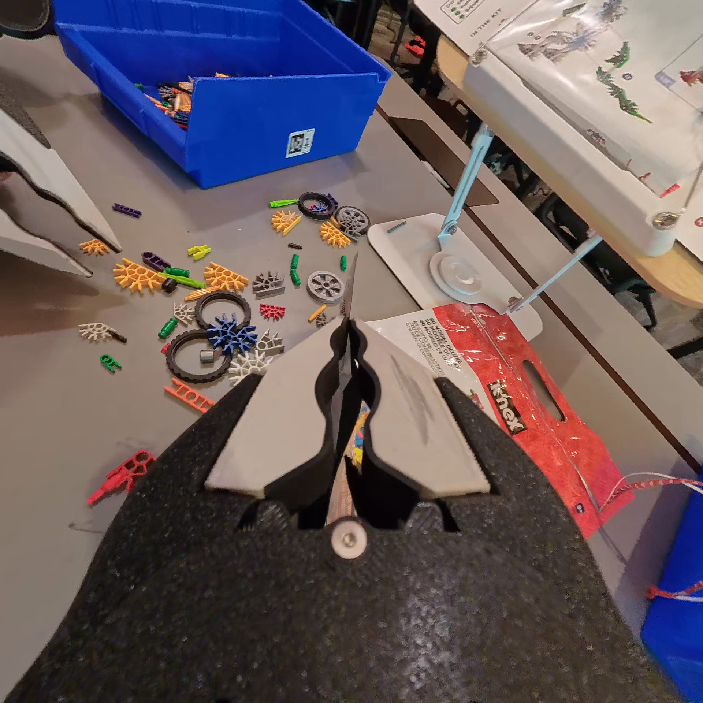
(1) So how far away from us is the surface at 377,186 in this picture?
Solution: Approximately 436mm.
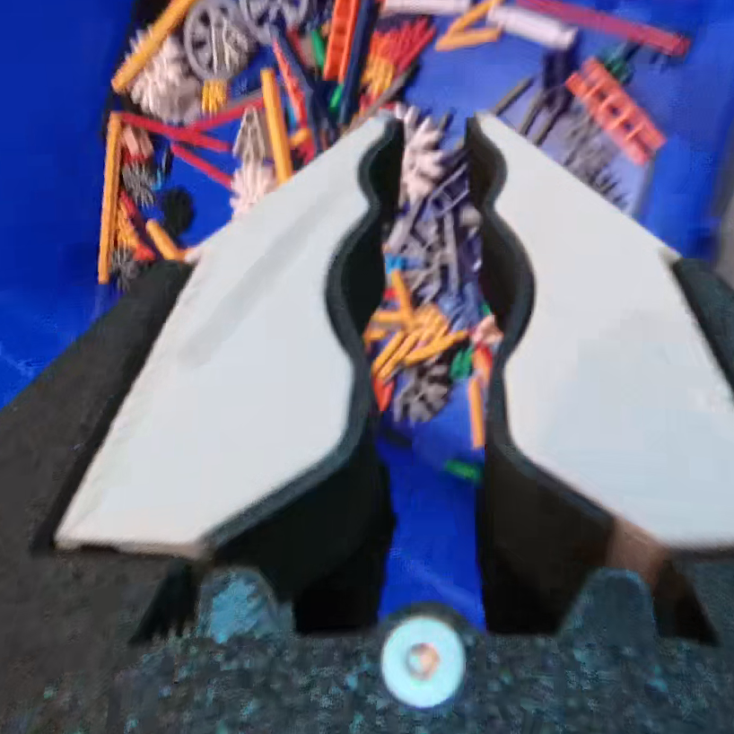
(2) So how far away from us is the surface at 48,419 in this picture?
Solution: Approximately 81mm.
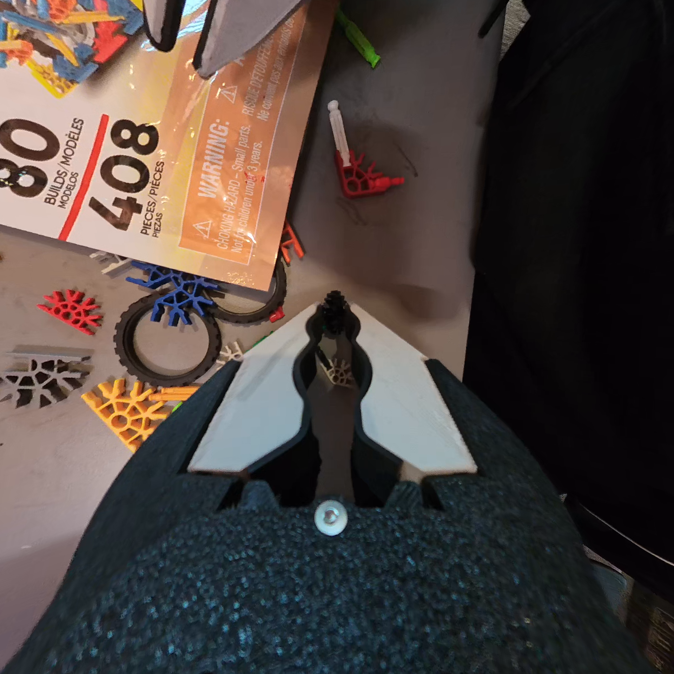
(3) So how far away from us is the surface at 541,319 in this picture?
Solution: Approximately 151mm.
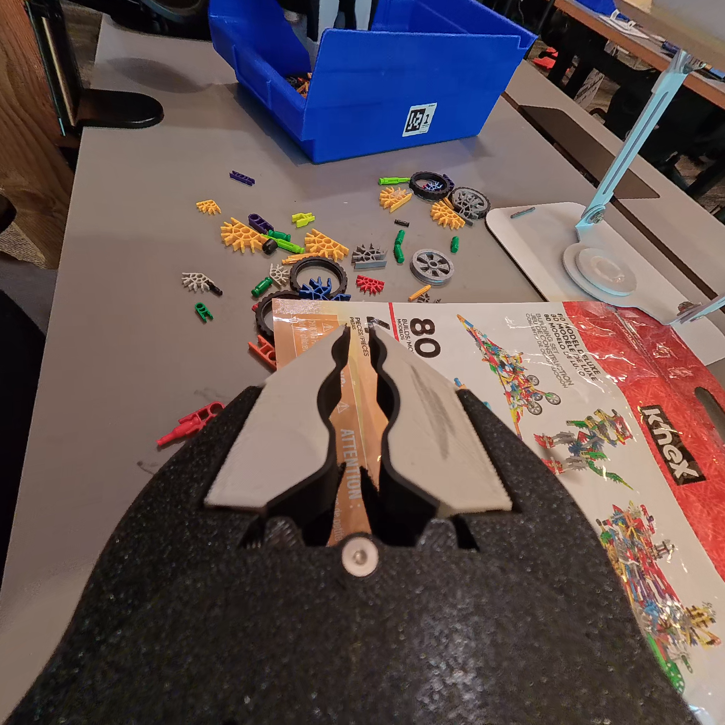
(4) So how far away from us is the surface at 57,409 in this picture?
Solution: Approximately 162mm.
